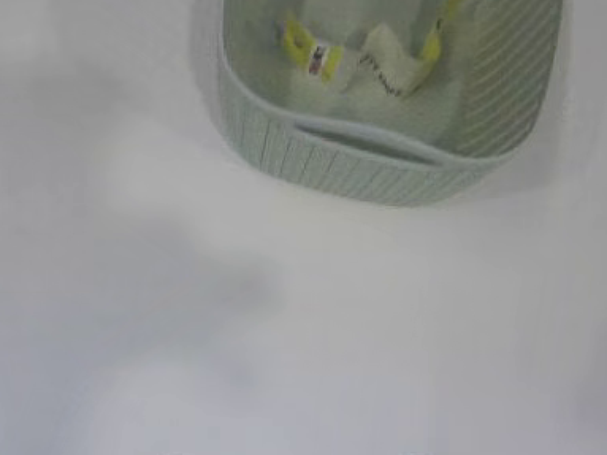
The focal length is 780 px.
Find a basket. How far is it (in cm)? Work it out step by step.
Pixel: (362, 143)
Edges: (221, 87), (545, 87)
Size in pixels = 545 - 221 = 324 px
Actual size ≈ 14.7 cm
Depth = focal length * actual size / size in pixels = 780 * 14.7 / 324 = 35.4 cm
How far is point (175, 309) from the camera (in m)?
0.386
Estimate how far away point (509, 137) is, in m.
0.364
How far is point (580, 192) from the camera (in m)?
0.444
